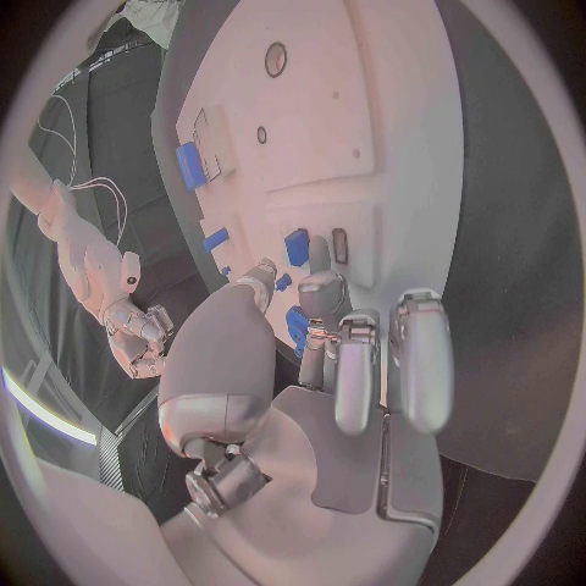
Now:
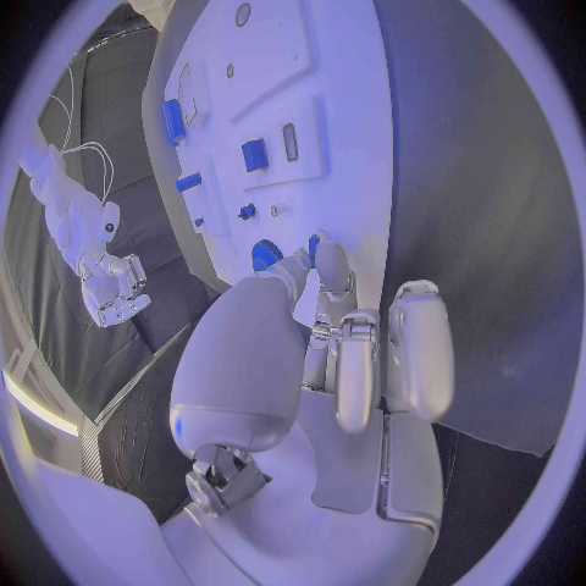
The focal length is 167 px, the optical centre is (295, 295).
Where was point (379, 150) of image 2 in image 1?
[431, 279]
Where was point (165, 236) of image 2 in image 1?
[182, 254]
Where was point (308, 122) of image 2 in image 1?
[364, 235]
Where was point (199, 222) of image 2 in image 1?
[226, 271]
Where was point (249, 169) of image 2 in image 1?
[293, 261]
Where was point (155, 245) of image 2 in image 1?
[173, 264]
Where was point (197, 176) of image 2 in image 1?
[223, 232]
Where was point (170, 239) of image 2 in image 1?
[187, 258]
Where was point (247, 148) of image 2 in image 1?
[290, 241]
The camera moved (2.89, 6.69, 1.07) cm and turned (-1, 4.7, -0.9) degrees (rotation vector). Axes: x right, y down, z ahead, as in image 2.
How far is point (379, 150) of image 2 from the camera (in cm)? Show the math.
In image 1: (431, 279)
Lens distortion: too large to triangulate
Depth ≈ 8.6 cm
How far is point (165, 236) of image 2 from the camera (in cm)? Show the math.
In image 1: (182, 254)
Lens distortion: too large to triangulate
Depth ≈ 87.8 cm
